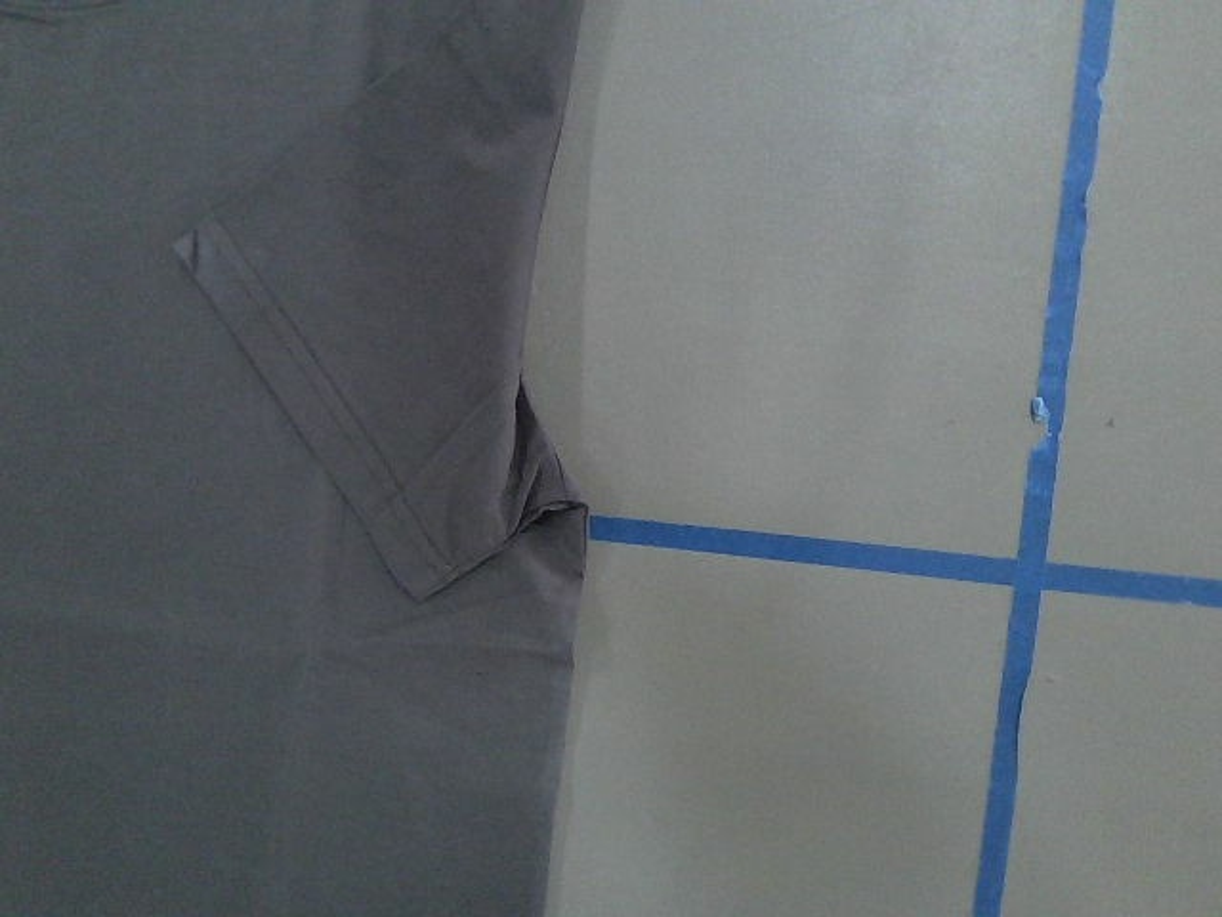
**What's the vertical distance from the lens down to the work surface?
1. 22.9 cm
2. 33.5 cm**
2.

